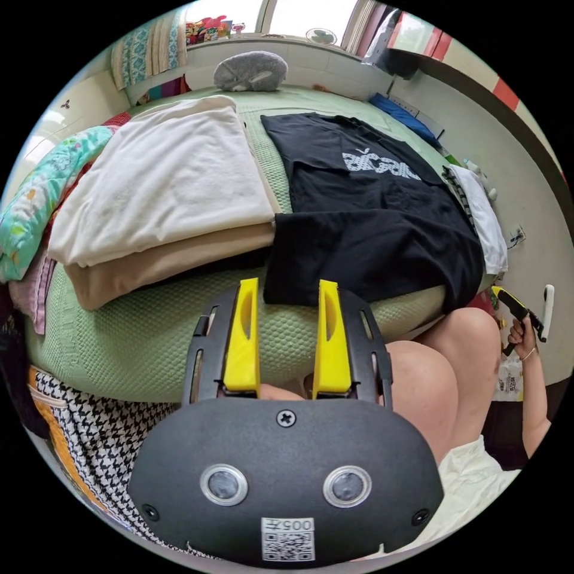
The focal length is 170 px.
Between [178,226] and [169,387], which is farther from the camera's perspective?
[169,387]

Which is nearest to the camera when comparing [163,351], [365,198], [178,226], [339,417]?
[339,417]

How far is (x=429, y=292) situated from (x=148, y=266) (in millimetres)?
470

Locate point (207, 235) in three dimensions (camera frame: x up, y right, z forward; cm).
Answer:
(6.3, -9.7, 17.6)

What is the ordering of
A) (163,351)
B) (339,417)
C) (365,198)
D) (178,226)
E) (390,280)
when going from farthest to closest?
1. (365,198)
2. (390,280)
3. (163,351)
4. (178,226)
5. (339,417)

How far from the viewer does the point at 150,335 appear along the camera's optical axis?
18.1 centimetres

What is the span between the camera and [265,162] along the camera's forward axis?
29.0 cm

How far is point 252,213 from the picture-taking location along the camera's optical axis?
0.624ft

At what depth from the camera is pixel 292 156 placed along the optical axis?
290mm

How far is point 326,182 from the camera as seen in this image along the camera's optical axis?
29.8 centimetres

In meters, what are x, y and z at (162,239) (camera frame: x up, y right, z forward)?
(0.055, -0.141, 0.147)

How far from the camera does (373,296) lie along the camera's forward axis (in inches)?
9.74

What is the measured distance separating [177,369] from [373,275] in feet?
1.058

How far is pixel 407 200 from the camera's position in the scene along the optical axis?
1.095 feet

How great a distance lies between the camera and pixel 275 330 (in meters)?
0.225

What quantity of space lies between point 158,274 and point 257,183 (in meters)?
0.172

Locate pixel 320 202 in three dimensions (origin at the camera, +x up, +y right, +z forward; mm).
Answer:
(159, 55, 281)

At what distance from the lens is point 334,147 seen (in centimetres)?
35.1

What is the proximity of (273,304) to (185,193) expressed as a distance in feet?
0.613

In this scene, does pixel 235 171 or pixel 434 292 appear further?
pixel 434 292

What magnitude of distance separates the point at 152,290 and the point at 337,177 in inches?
15.89

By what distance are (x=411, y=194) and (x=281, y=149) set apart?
35.7 centimetres

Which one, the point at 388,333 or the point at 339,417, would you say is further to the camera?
the point at 388,333
